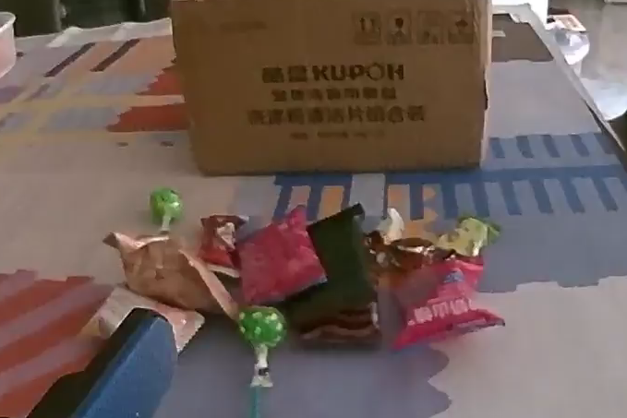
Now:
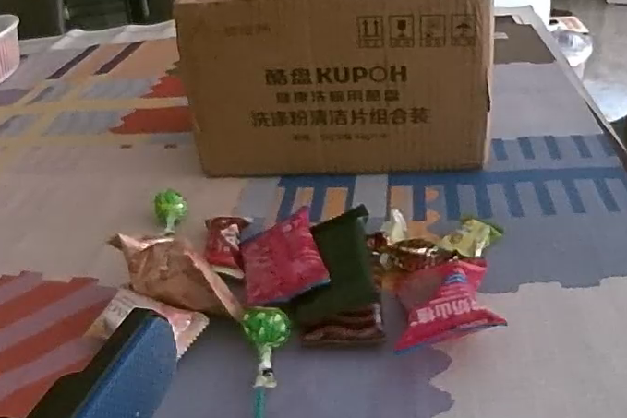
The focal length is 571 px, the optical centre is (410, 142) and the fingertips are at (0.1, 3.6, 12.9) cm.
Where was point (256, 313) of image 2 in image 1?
[252, 312]
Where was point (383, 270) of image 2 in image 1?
[380, 269]
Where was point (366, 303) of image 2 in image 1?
[363, 301]
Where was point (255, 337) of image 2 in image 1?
[251, 336]
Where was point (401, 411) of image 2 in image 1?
[398, 410]
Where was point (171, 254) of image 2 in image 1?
[167, 252]
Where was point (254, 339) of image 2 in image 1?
[250, 338]
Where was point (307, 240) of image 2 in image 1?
[303, 239]
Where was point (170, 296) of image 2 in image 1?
[166, 295]
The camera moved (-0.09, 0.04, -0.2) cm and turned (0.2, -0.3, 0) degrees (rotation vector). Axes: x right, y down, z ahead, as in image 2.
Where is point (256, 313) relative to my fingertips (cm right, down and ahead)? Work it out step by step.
Match in image 1: (252, 312)
Lens distortion: too large to triangulate
Depth by eye ≈ 29.0 cm
Right of the camera ≈ -8.3 cm
Down from the camera ≈ 9.2 cm
Offset = (right, down, depth) - fingertips = (-8.3, 9.2, 29.0) - (0.1, 3.6, 12.9) = (-8.4, 5.6, 16.1) cm
Between the fingers? no
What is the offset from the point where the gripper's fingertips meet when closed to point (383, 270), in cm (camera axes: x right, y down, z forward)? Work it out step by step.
Match in image 1: (380, 269)
Lens distortion: small
Without the rotation = (380, 269) rotated by (-0.2, 0.3, 0) degrees = (383, 271)
Disparity in y = 271 - 270 = 1 px, too small to triangulate
Depth by eye ≈ 35.0 cm
Right of the camera ≈ -1.7 cm
Down from the camera ≈ 8.0 cm
Offset = (right, down, depth) - fingertips = (-1.7, 8.0, 35.0) - (0.1, 3.6, 12.9) = (-1.8, 4.4, 22.1) cm
Between the fingers? no
